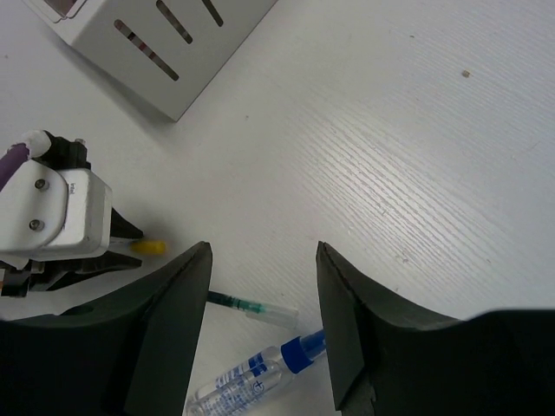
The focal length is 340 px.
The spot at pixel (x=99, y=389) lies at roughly 6.1 cm from the camera.
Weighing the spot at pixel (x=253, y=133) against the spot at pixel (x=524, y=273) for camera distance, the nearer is the spot at pixel (x=524, y=273).
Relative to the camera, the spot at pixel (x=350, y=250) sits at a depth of 27.2 cm.
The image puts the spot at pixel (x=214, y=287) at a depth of 30.0 cm.
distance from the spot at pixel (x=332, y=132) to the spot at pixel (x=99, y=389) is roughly 26.4 cm
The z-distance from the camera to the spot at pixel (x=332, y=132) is 29.2 cm.
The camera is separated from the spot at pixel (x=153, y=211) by 33.1 cm.
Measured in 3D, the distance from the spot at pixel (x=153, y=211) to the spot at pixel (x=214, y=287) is 9.8 cm.
